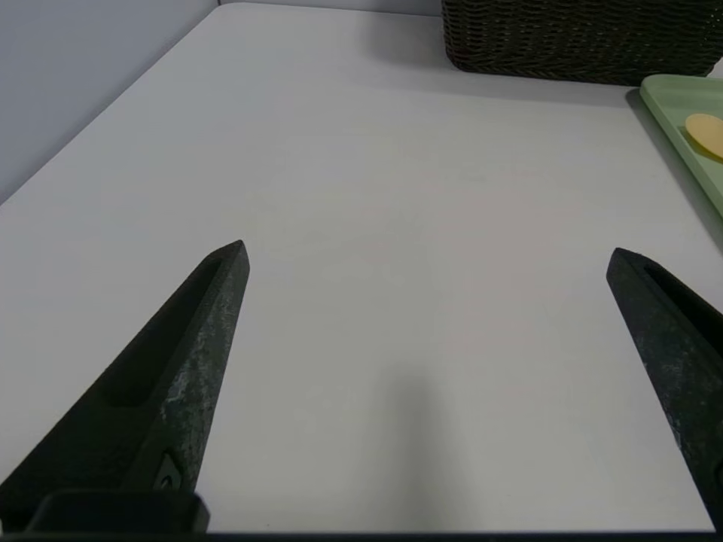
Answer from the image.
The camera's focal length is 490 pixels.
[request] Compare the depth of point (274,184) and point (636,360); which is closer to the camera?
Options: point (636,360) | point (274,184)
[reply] point (636,360)
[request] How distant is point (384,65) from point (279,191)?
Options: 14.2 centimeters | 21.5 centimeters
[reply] 21.5 centimeters
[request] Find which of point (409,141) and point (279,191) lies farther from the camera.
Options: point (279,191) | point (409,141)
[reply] point (409,141)
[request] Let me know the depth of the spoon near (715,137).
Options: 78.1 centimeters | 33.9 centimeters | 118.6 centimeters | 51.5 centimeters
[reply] 33.9 centimeters
